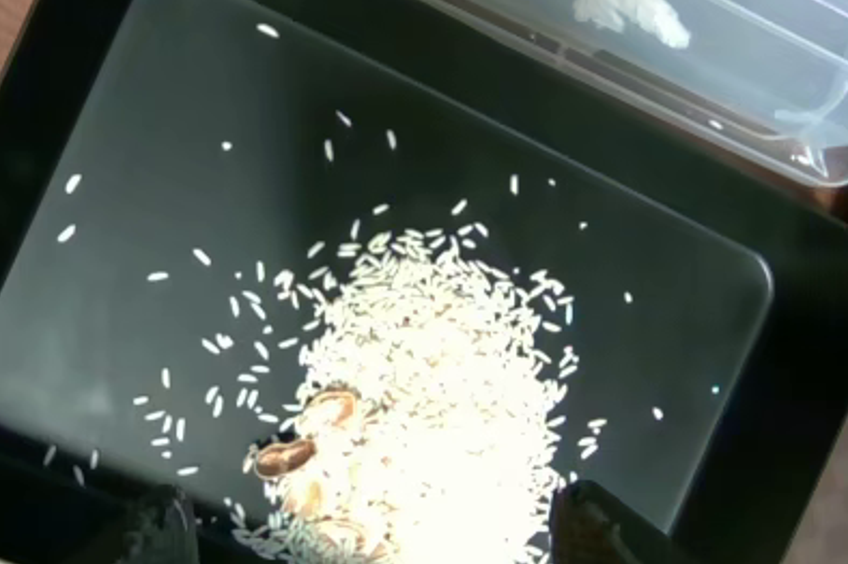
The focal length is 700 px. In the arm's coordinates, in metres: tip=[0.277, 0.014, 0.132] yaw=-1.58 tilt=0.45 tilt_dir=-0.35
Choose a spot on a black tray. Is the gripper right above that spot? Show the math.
Black tray: pixel (752, 278)
Going straight down, the gripper lands at: (296, 360)
Offset right in the picture ≈ 0.166 m
Offset up in the picture ≈ 0.028 m
Picture right, in the arm's axes = (cos(yaw), sin(yaw)) = (cos(-1.58), sin(-1.58)) = (-0.009, -1.000)
Picture up, in the arm's axes = (-sin(yaw), cos(yaw)) = (1.000, -0.009)
Move = offset right × picture right + offset up × picture up = 0.166 × (-0.009, -1.000) + 0.028 × (1.000, -0.009) = (0.027, -0.166) m
Goal = tip + move = (0.277, 0.014) + (0.027, -0.166) = (0.304, -0.152) m
Distance to move = √(0.027² + (-0.166)²) = 0.168 m
Lined up (within 0.02 m)? 0.168 ≥ 0.02, so no
